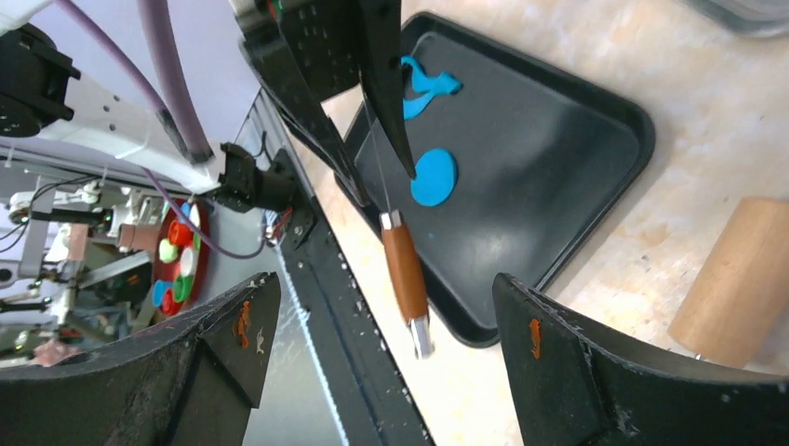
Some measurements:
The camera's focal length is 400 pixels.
If you had to move the round blue dumpling wrapper by hand to line it up with the gripper, which sideways direction in the image would you move it?
=> left
The round blue dumpling wrapper: which way does the wooden roller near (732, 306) have to move to get there, right or left?
=> left
Relative to the round blue dumpling wrapper, is the wooden roller farther from or closer to the camera?
=> closer
For moving the wooden roller to the round blue dumpling wrapper, state the direction in the image: up or down.
=> up
